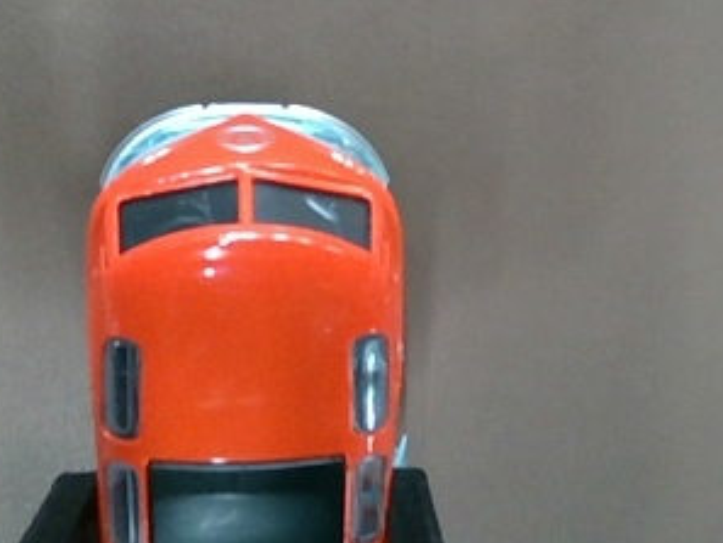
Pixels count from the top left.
Of pixel (368,32) and the bus at (242,400), the one in front from the camera's view is the bus at (242,400).
Going straight from pixel (690,234) to pixel (186,222) covers 10.5 cm.
Between pixel (690,234) and pixel (176,259), the greater distance from the camera belongs to pixel (690,234).
The segment joining pixel (368,32) and the bus at (242,400) has a length of 7.2 cm.
The distance from pixel (273,242) to pixel (176,259) is 1.3 cm.
